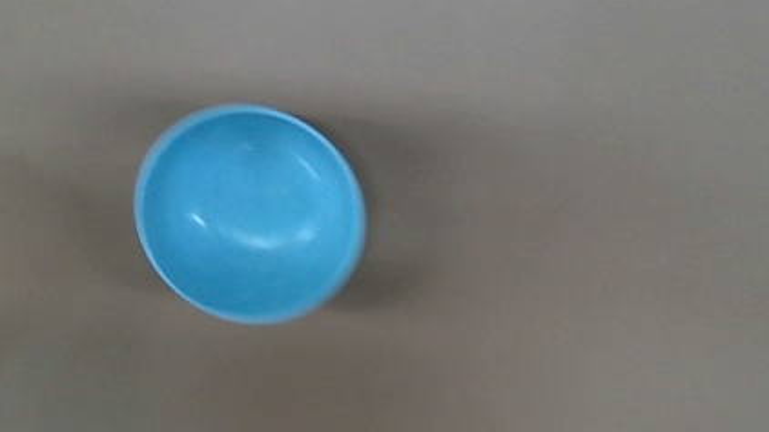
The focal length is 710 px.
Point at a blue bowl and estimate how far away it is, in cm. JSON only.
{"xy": [252, 216], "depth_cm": 46.1}
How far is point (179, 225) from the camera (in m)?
0.447
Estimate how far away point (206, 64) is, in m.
0.443
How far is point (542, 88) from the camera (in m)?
0.441
